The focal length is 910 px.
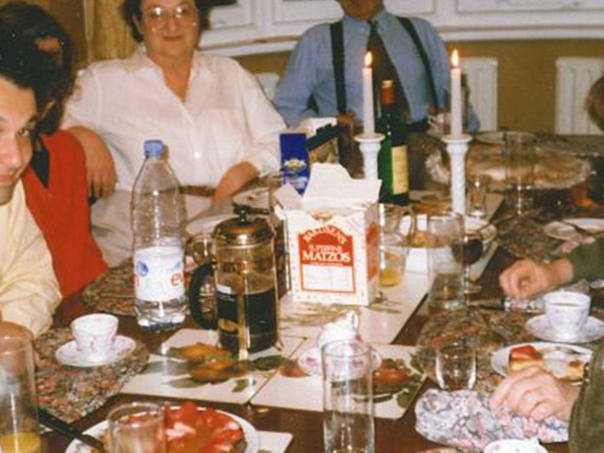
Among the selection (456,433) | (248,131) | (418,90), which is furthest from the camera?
(418,90)

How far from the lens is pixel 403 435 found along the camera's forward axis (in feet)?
4.52

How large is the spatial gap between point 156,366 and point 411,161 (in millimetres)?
1608

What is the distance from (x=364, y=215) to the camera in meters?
1.88

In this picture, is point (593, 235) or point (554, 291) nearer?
point (554, 291)

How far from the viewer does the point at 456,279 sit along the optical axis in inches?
74.9

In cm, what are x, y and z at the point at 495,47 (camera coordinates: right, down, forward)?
(111, -102, 515)

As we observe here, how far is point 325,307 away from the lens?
1.90m

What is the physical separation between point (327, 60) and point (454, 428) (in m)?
3.17

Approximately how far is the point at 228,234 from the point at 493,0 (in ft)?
13.0

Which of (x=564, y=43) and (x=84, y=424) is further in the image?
(x=564, y=43)

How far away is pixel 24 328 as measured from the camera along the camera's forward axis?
1.61m

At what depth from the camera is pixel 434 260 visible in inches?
75.3

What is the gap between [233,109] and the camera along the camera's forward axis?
339 cm

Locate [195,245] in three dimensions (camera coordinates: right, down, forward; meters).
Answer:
(-0.26, 0.04, 2.22)

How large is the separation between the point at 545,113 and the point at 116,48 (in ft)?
8.01

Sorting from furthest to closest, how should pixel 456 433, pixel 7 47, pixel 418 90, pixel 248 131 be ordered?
pixel 418 90, pixel 248 131, pixel 7 47, pixel 456 433

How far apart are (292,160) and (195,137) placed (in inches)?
36.5

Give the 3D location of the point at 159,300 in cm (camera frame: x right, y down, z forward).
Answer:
(-29, 15, 188)

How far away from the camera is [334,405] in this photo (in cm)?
133

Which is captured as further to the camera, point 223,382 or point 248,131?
point 248,131

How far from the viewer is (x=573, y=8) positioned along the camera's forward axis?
5.09m

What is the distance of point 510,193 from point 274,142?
1.05 metres
